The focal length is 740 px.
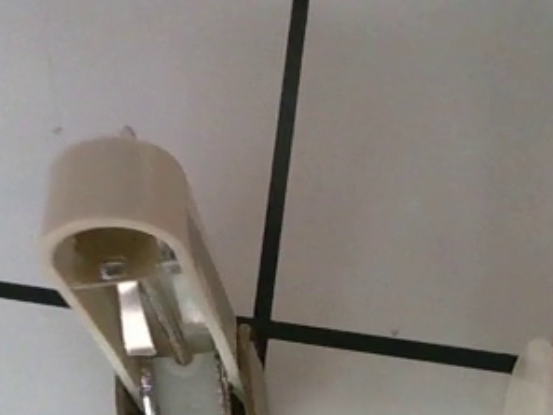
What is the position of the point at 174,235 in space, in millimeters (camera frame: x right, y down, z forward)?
(-14, 4, 102)

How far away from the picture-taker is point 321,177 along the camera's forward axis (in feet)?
0.560

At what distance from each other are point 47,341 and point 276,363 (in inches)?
2.12

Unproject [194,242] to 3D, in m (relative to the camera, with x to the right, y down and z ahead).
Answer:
(-0.013, 0.005, 0.111)

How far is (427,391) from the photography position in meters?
0.162

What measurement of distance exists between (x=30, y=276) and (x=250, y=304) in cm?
5.3

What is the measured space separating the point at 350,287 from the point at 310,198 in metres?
0.022

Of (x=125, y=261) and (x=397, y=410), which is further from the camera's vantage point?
(x=397, y=410)

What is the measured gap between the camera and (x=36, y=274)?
0.561 feet

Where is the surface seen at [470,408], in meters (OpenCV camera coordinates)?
(0.039, 0.042, 0.161)

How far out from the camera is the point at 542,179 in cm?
16.8

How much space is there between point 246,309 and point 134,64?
0.215 ft

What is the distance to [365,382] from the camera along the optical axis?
6.40 inches

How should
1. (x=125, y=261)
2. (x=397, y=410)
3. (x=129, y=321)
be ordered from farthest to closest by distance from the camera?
1. (x=397, y=410)
2. (x=129, y=321)
3. (x=125, y=261)

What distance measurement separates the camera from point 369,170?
17.0 centimetres

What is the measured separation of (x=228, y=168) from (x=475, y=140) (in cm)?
5.5

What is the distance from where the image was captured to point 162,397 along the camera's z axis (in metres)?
0.143

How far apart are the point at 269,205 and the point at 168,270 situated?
2.13 inches

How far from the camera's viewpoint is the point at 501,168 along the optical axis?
169 millimetres

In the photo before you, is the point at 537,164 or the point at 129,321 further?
the point at 537,164

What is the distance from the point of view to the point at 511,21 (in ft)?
0.570

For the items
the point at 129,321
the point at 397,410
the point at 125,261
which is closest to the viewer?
the point at 125,261

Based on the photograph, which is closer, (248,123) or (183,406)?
(183,406)
